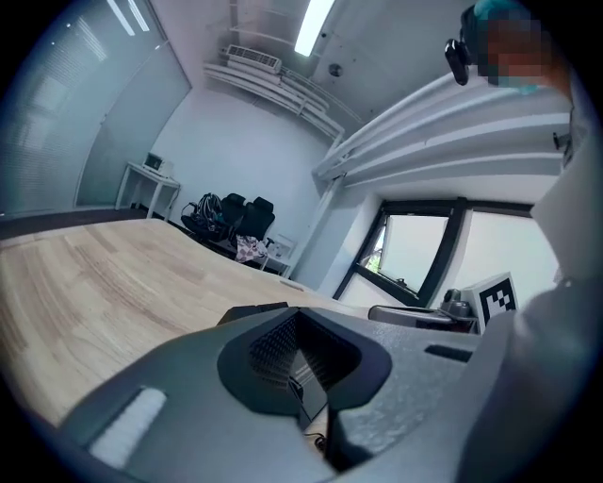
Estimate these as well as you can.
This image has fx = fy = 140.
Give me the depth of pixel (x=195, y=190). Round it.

Its depth is about 79 in.

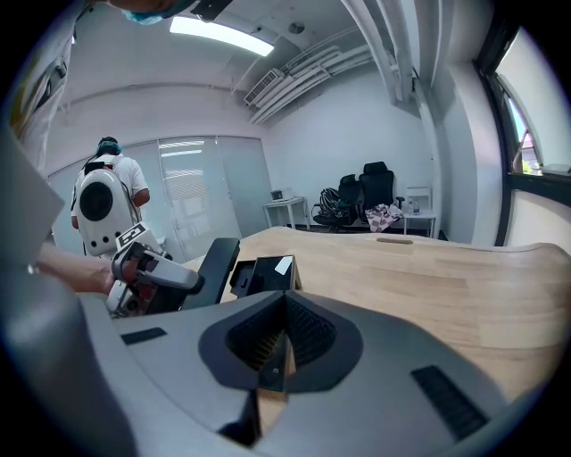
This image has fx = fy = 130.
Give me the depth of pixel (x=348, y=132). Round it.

Its depth is about 73 in.

